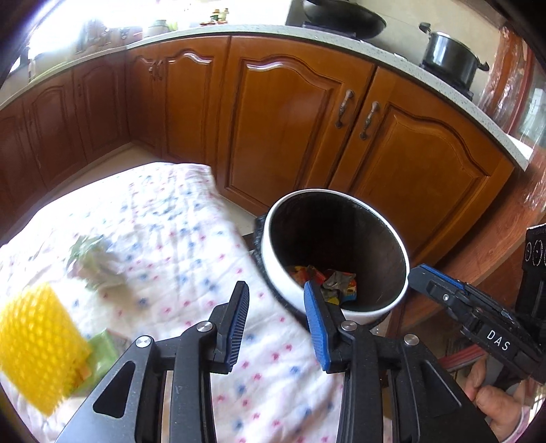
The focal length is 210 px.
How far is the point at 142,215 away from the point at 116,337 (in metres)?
0.163

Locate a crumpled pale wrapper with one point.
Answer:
(91, 258)

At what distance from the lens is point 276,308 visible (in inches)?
7.69

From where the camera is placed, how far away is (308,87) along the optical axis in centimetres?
47.7

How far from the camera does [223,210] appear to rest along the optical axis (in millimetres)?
280

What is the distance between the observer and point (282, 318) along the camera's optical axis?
0.623ft

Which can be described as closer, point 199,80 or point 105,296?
point 105,296

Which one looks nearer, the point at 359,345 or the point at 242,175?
the point at 359,345

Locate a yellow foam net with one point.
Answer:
(37, 344)

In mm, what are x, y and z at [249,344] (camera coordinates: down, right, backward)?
(100, -24, -169)

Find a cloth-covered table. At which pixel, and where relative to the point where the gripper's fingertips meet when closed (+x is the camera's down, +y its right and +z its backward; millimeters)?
[177,238], offset (-26, -115, -102)

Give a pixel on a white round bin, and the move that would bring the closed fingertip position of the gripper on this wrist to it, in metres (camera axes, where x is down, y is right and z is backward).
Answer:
[273, 252], offset (-0.014, -0.003, -0.077)

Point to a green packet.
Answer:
(103, 354)

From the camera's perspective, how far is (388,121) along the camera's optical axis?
44.3 cm

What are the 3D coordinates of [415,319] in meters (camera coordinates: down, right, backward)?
(0.352, 0.557, -0.666)

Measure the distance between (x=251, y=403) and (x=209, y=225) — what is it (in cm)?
20.3

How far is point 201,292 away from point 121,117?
1.370m

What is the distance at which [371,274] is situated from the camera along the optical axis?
31.9 centimetres

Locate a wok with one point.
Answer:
(341, 17)

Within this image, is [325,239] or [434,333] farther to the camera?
[434,333]

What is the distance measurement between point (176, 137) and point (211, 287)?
3.376ft

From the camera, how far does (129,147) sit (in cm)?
114.8

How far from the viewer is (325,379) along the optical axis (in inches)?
6.04
